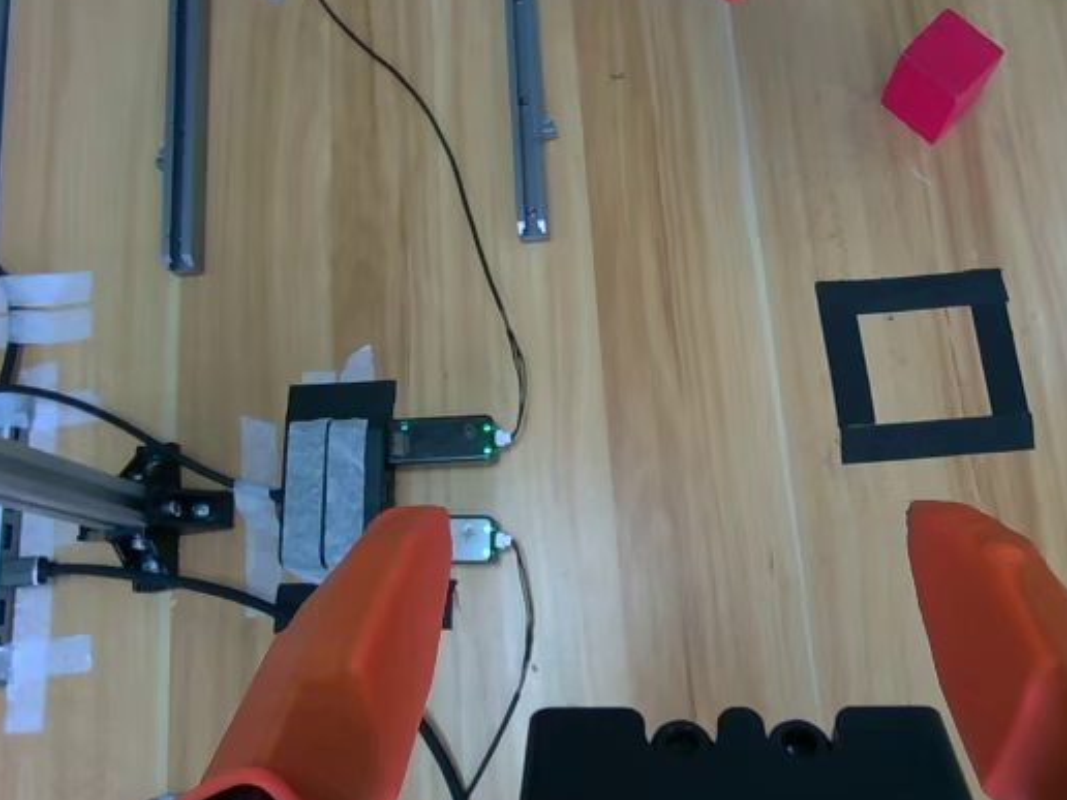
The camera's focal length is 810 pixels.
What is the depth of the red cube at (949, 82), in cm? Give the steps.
Real span ~ 4.5 cm
Edges: (908, 50), (973, 101)
Apparent span = sqrt((973 - 908)**2 + (101 - 50)**2) = 83 px
Distance = focal length * real span / apparent span = 810 * 4.5 / 83 = 43.9 cm
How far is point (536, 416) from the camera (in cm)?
42.3
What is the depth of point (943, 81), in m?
0.419
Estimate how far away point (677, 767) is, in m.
0.077
